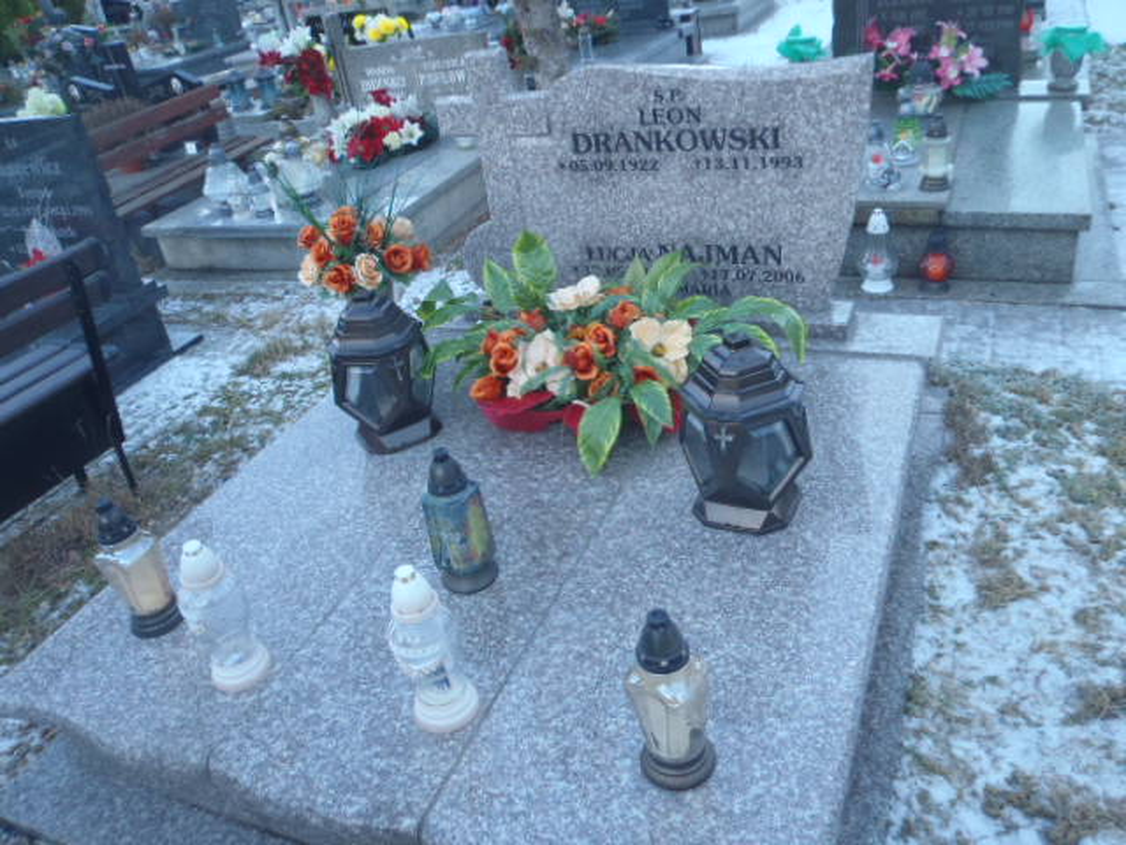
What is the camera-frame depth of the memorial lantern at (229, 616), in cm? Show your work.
Opposite edges: (185, 542), (250, 688)
True size parallel to the image plane ≈ 24.2 cm
Apparent size = √((250 - 185)² + (688 - 542)²) = 160 px
Focal length ≈ 910 px
Depth = focal length × true size / apparent size = 910 × 24.2 / 160 = 137.6 cm
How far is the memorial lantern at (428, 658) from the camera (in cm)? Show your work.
Opposite edges: (397, 567), (457, 730)
True size parallel to the image plane ≈ 25.9 cm
Apparent size = √((457 - 397)² + (730 - 567)²) = 174 px
Depth = focal length × true size / apparent size = 910 × 25.9 / 174 = 135.5 cm
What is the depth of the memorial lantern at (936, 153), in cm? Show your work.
Opposite edges: (940, 115), (933, 191)
True size parallel to the image plane ≈ 28.1 cm
Apparent size = √((940 - 933)² + (191 - 115)²) = 76 px
Depth = focal length × true size / apparent size = 910 × 28.1 / 76 = 336.5 cm
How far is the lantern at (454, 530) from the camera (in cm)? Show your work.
Opposite edges: (438, 447), (475, 593)
True size parallel to the image plane ≈ 24.4 cm
Apparent size = √((475 - 438)² + (593 - 447)²) = 151 px
Depth = focal length × true size / apparent size = 910 × 24.4 / 151 = 147.0 cm
